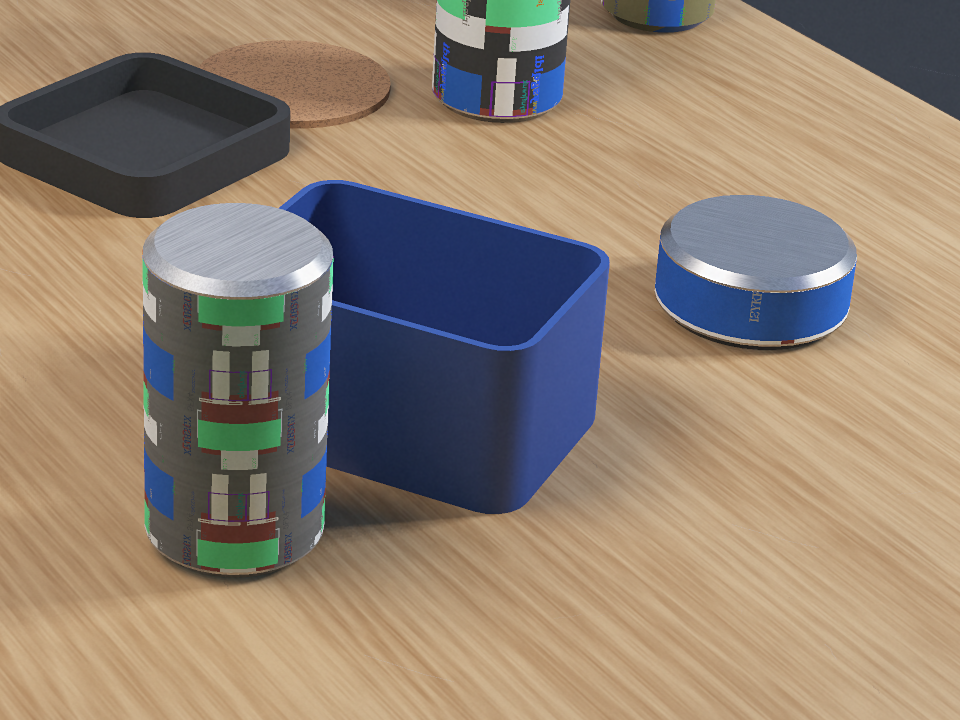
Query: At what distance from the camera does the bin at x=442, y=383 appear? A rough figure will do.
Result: The depth is 959 millimetres.
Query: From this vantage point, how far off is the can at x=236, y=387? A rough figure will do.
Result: Looks like 888 millimetres.
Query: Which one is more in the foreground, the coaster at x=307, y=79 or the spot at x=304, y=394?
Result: The spot at x=304, y=394 sits closer.
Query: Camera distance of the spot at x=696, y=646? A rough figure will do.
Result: The depth is 914 millimetres.
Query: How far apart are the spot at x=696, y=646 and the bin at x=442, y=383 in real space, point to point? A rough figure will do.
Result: roughly 137 millimetres
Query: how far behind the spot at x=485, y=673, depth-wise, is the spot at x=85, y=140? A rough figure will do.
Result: Roughly 336 millimetres.
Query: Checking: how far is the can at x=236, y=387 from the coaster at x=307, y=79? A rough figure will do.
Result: That's roughly 441 millimetres.
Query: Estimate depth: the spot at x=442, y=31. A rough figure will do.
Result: 1271 millimetres.
